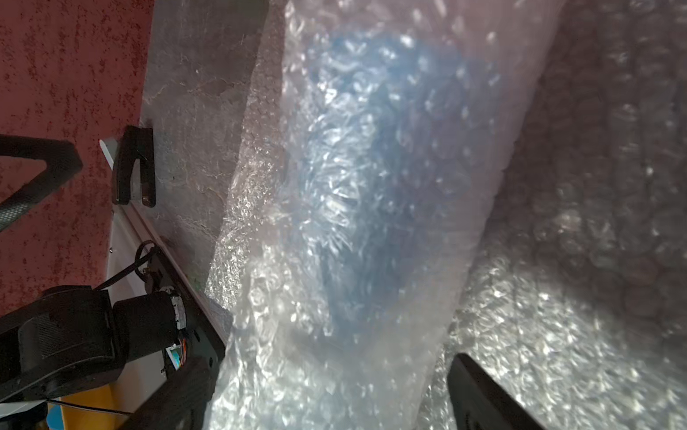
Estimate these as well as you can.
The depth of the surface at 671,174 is 4.4 inches.
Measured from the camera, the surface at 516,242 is 5.6 inches away.
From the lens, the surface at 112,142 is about 15.3 inches away.
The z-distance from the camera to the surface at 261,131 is 9.7 inches.
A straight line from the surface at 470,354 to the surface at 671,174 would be 4.1 inches long.
